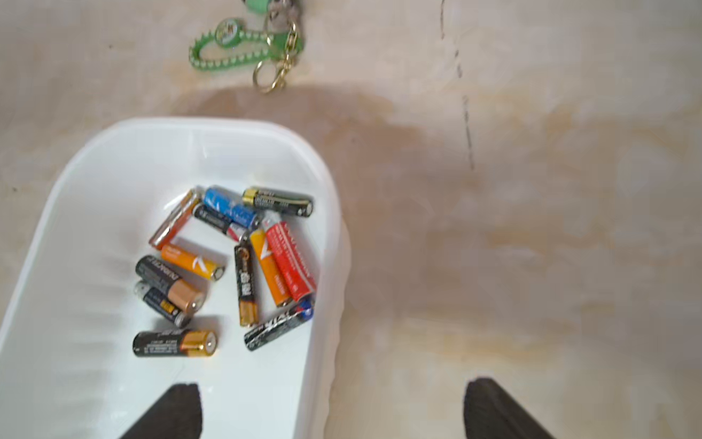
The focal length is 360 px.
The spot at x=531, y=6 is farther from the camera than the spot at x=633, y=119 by 29 millimetres.
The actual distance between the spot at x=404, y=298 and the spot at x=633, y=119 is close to 143 millimetres.
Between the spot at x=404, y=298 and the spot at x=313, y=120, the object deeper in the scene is the spot at x=313, y=120.
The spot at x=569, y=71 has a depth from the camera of 203 millimetres.
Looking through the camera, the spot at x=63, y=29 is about 327 millimetres away.
